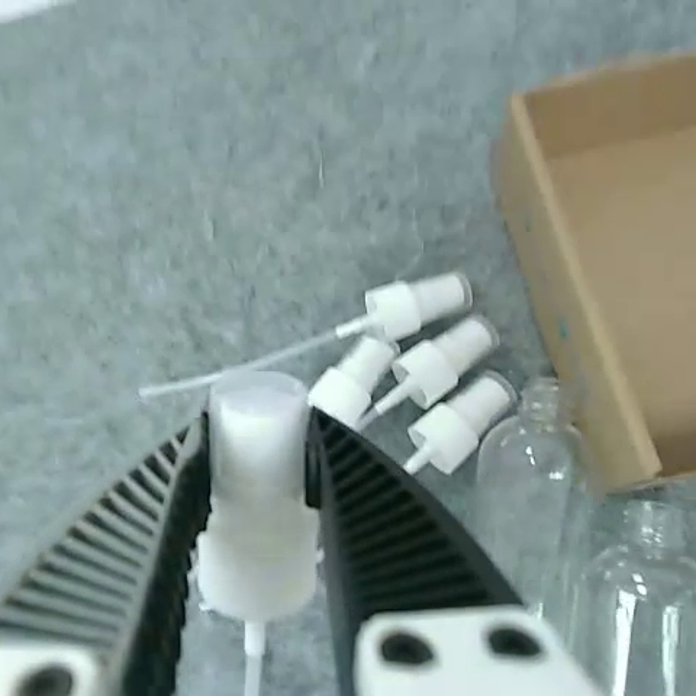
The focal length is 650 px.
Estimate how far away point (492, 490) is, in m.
0.273
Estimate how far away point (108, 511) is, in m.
0.101
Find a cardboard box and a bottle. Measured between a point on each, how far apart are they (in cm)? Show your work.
Cardboard box: at (619, 163), depth ≈ 32.2 cm
Bottle: at (645, 627), depth ≈ 24.5 cm
Offset in the image plane ≈ 19.8 cm
Depth offset = 32.2 - 24.5 = 7.7 cm
Distance = √(offset in the image plane² + depth offset²) = √(19.8² + 7.7²) = 21.2 cm
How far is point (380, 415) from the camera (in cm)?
29.7
